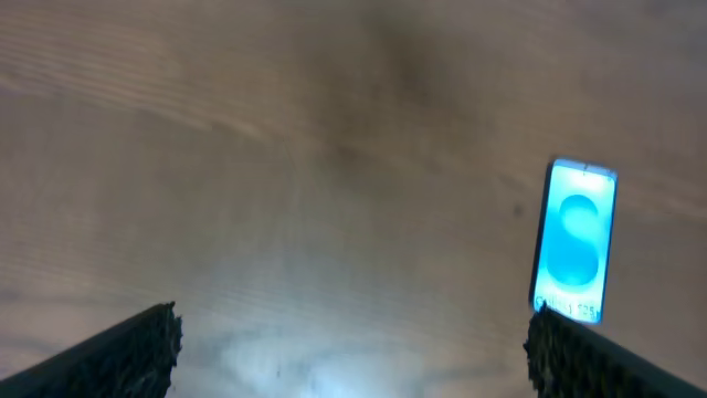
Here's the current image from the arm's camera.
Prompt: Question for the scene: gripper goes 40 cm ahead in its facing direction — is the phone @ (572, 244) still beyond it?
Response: Nope

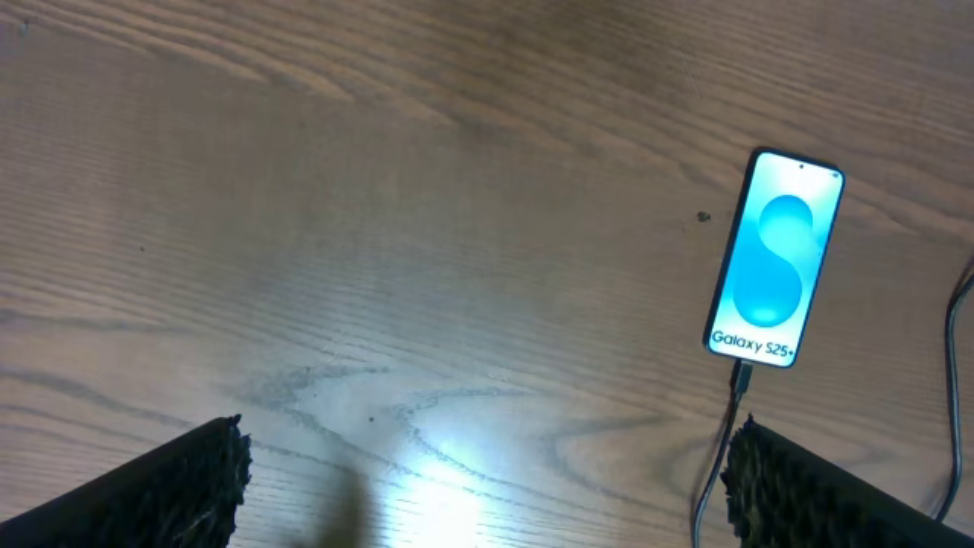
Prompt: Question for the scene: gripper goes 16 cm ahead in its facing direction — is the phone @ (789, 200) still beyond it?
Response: Yep

